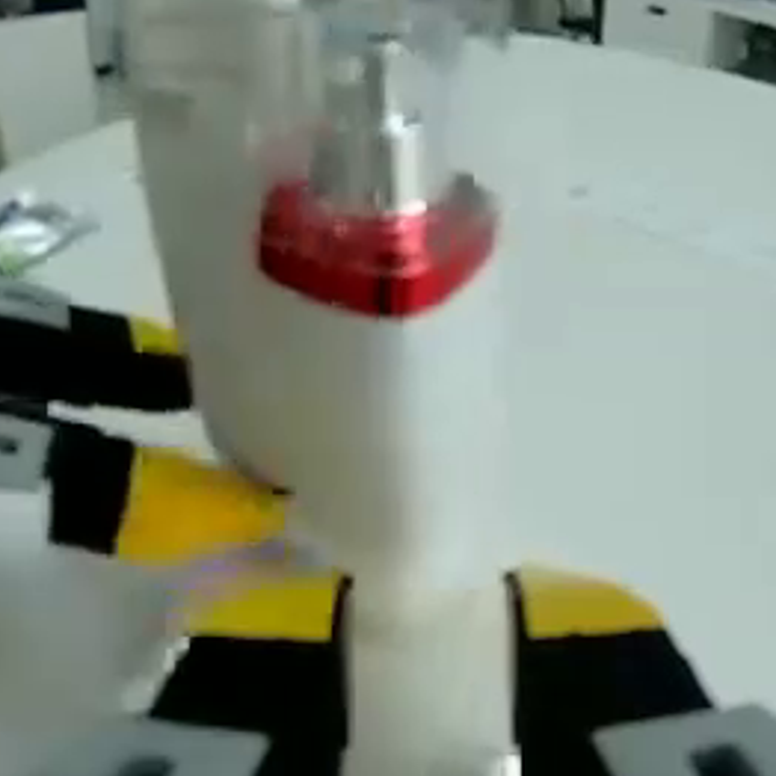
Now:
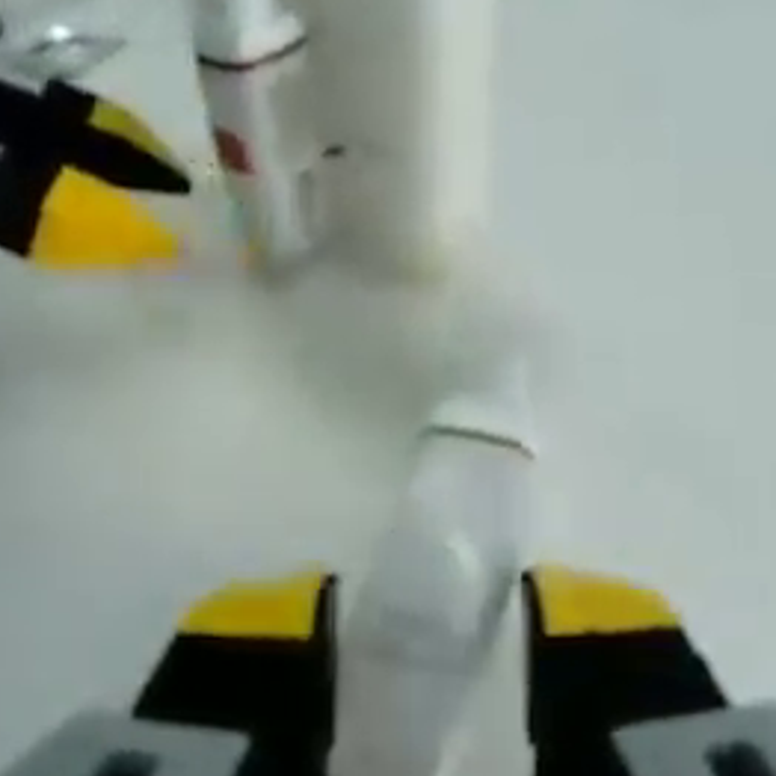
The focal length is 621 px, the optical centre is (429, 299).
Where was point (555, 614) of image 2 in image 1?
on the gripper
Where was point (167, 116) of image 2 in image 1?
hidden
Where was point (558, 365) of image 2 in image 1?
hidden
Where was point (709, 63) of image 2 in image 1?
[727, 271]
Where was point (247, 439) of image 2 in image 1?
out of view
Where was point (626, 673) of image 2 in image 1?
on the gripper
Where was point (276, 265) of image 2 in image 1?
hidden
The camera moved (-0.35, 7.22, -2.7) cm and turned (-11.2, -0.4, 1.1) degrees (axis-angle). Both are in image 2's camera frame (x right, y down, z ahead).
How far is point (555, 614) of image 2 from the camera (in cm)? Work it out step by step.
Same point in image 1: it moves with the camera, so can't triangulate
Estimated depth ≈ 9.0 cm
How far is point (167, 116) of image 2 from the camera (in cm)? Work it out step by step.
Same point in image 1: hidden, so can't triangulate
Estimated depth ≈ 31.6 cm
